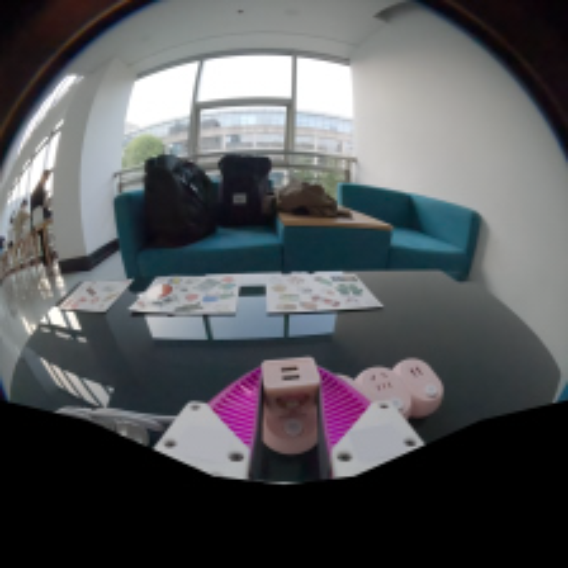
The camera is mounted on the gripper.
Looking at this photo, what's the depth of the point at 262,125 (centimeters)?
238.8 centimeters.
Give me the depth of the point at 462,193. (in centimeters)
97.2 centimeters.
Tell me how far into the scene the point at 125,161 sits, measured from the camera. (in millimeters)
2228 millimeters.
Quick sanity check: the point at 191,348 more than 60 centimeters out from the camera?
No.
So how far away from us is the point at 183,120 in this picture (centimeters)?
217.3 centimeters.
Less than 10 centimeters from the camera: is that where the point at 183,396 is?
No.
